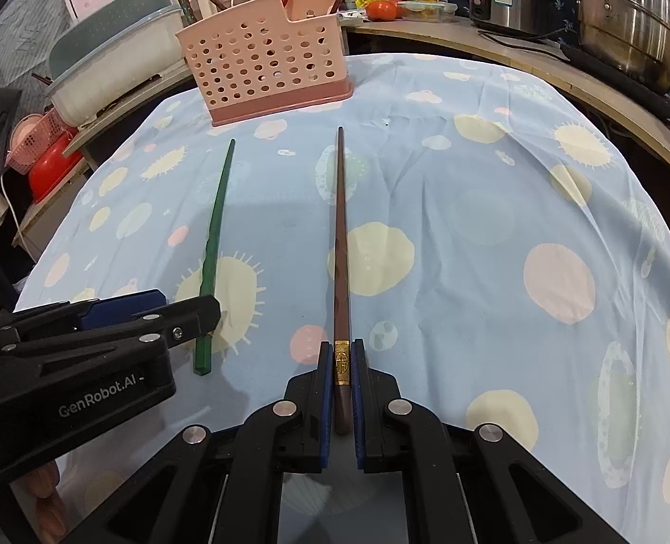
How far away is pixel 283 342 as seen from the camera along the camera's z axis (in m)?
0.137

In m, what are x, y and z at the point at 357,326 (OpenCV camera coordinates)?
(0.010, 0.025, 0.135)

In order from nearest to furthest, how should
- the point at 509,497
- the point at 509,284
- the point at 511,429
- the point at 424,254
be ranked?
the point at 509,497 < the point at 511,429 < the point at 509,284 < the point at 424,254

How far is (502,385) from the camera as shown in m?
0.104

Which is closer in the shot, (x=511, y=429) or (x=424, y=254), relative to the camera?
(x=511, y=429)

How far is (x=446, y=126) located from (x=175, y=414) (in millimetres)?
278

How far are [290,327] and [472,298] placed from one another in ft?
0.295

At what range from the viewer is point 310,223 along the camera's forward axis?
0.181 metres

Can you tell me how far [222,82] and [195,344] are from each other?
307 mm

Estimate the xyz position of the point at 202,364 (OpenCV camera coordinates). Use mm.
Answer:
(-66, 45, 130)

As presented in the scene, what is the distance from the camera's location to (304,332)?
0.138m

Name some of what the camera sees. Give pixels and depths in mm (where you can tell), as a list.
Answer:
- pink perforated utensil basket [265, 65]: 262 mm
- brown chopstick [340, 245]: 162 mm
- green chopstick [215, 226]: 193 mm
- red basin [53, 169]

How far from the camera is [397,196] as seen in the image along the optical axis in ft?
0.589

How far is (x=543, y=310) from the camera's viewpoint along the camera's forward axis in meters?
0.118

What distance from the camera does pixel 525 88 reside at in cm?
25.6

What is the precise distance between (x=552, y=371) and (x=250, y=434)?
125 mm

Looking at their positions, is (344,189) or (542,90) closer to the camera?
(344,189)

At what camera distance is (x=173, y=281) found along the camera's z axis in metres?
0.173
